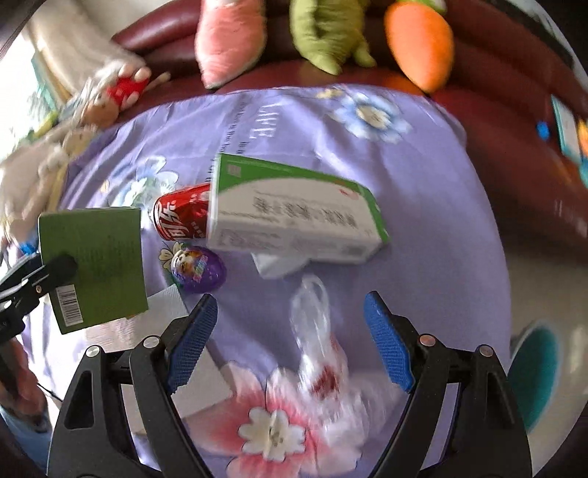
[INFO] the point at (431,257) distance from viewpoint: 20.3 cm
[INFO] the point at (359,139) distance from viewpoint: 29.3 cm
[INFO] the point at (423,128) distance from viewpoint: 29.7 cm
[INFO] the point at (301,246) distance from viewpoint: 16.8 cm
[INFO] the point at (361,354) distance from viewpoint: 17.4 cm
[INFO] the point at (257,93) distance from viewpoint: 38.4 cm
